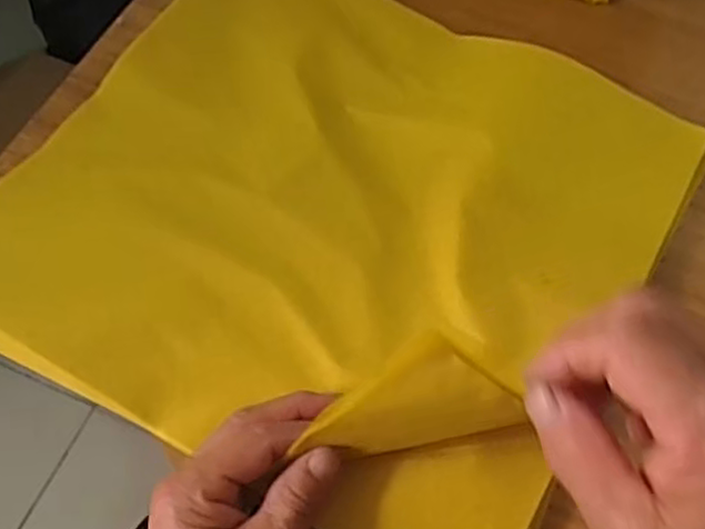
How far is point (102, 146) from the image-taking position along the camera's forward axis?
16.25 inches

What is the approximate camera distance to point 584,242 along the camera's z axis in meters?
0.385

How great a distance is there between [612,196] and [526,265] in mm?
63

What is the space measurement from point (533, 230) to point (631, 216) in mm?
54

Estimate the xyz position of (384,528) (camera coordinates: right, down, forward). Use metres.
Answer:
(0.014, 0.115, 0.317)

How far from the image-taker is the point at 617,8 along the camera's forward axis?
1.642 ft

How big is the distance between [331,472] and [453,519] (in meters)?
0.058

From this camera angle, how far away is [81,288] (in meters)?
0.360

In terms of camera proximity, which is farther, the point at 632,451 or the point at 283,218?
the point at 283,218

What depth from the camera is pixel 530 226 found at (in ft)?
1.272

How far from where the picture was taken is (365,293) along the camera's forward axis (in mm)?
368

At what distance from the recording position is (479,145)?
16.10 inches

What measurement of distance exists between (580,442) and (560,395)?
1.6cm

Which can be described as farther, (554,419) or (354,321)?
(354,321)

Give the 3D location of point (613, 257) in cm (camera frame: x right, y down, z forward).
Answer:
(13.2, -0.3, 38.3)

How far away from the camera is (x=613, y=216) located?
394 millimetres

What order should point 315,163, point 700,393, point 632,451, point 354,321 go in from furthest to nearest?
point 315,163
point 354,321
point 632,451
point 700,393

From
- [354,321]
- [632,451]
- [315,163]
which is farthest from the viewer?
[315,163]

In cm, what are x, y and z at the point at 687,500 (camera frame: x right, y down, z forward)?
(9.7, 6.8, 21.2)

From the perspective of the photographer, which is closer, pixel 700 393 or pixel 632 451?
pixel 700 393

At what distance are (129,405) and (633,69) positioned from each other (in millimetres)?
360

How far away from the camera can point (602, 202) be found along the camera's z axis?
15.62 inches

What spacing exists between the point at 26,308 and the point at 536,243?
253 millimetres
